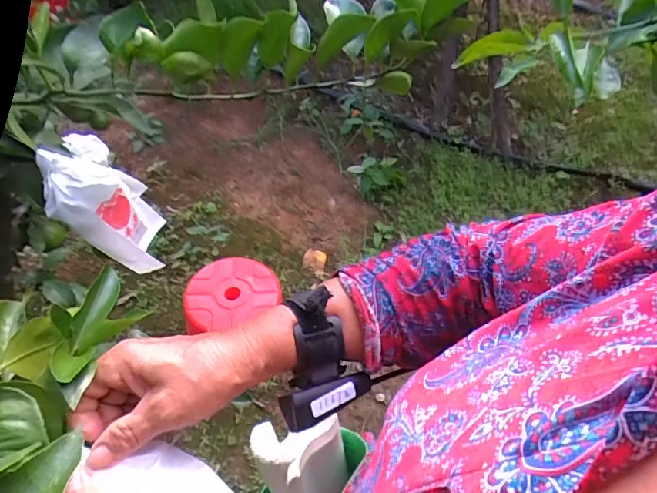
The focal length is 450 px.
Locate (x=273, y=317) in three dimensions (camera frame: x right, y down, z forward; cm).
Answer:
(-4.1, 5.2, 33.2)

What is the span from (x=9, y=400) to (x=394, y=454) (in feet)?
0.73

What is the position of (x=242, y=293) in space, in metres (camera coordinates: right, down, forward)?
(-0.225, 0.122, 1.178)

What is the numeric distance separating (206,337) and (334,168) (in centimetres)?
157.6

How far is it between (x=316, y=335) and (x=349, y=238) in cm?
128.5

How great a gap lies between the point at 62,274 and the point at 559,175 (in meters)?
1.60

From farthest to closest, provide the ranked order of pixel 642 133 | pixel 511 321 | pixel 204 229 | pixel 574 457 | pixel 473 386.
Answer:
1. pixel 642 133
2. pixel 204 229
3. pixel 511 321
4. pixel 473 386
5. pixel 574 457

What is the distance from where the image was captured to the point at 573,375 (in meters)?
0.19

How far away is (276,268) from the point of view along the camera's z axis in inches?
60.90

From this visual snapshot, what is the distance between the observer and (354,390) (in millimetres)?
356

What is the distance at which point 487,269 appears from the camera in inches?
12.91

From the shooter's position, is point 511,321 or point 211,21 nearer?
point 511,321

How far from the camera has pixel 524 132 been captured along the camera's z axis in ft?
6.07

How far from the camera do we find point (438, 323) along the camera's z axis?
349mm

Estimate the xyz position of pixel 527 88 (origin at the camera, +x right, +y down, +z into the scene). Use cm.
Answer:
(81.7, -65.1, 185.6)

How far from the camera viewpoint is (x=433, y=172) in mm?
1764

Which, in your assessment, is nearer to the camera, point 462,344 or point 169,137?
point 462,344

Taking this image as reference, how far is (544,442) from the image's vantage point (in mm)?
168

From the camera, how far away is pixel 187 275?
1.49m

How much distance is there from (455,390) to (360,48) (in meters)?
0.28

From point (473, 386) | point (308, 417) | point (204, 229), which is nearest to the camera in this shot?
point (473, 386)

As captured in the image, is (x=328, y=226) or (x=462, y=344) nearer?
(x=462, y=344)

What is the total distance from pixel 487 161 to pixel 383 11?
4.924 feet
